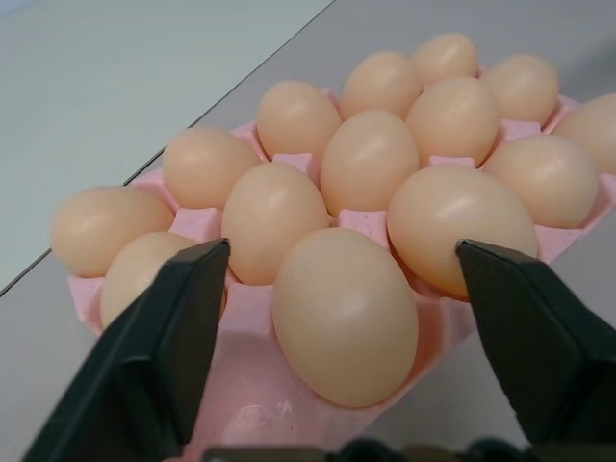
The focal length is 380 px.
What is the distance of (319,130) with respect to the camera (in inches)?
6.51

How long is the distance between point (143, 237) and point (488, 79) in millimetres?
173

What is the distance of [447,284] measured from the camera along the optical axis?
11.2 cm

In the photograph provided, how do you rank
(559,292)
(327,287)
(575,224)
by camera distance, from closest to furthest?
(559,292) → (327,287) → (575,224)

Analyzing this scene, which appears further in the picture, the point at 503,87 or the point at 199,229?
the point at 503,87

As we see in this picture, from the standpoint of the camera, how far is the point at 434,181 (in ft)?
0.39

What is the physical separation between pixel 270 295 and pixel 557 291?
76mm

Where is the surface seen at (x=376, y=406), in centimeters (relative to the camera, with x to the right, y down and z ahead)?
(1.8, 4.6, 9.9)

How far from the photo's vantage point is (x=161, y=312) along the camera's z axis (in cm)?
6.5

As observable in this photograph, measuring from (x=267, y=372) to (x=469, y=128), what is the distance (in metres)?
0.12

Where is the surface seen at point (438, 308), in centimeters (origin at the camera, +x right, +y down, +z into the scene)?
(3.8, 2.2, 10.9)

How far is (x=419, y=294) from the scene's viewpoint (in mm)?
117

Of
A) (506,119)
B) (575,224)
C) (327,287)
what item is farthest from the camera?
(506,119)

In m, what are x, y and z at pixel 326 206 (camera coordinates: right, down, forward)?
(0.007, -0.010, 0.145)

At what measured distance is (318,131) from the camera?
16.5 centimetres

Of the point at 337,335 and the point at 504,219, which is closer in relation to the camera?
the point at 337,335

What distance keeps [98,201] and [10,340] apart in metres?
0.08

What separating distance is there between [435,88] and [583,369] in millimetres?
139

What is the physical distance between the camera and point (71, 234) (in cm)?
13.2

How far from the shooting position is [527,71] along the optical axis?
177mm

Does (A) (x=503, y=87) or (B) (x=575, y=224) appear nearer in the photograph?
(B) (x=575, y=224)

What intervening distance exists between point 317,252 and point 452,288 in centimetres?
4.3

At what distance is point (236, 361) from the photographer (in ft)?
0.36
